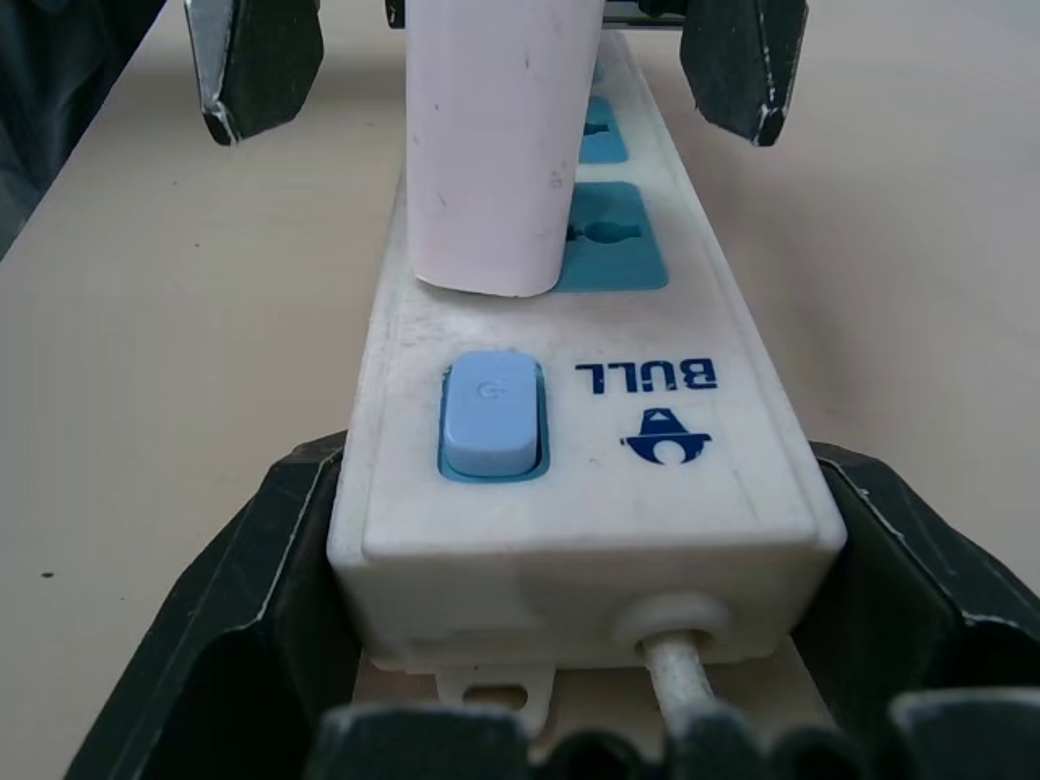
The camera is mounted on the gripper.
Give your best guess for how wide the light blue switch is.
1.1 cm
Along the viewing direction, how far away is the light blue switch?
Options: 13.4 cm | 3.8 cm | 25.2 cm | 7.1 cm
7.1 cm
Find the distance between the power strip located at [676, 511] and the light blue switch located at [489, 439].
2.1 cm
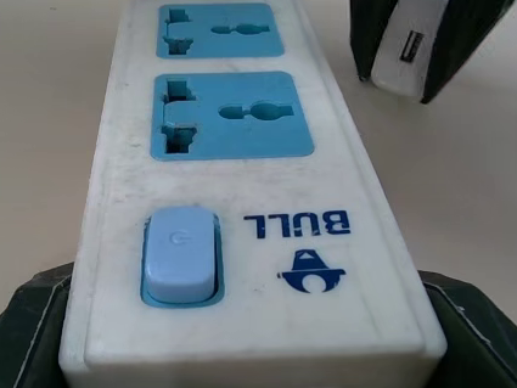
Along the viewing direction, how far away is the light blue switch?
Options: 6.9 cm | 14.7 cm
6.9 cm
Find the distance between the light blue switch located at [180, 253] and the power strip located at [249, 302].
1.2 cm
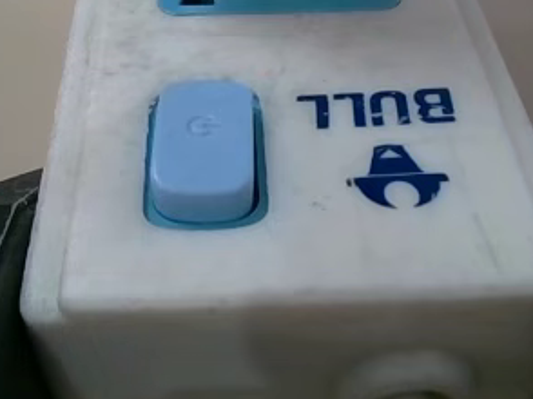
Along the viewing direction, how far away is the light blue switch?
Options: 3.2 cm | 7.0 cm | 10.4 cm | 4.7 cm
7.0 cm
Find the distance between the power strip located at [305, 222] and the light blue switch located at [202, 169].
1.1 cm
